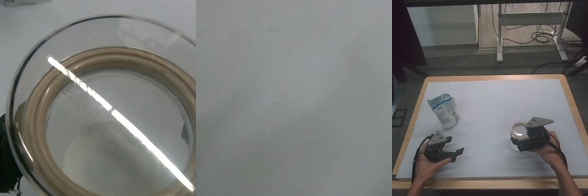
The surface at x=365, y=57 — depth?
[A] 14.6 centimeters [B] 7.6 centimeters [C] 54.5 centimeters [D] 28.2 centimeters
A

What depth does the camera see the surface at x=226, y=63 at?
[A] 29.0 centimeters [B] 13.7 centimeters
B

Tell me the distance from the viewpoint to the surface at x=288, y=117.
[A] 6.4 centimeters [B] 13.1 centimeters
B

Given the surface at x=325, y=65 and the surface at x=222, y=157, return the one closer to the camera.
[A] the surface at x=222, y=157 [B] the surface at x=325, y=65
A

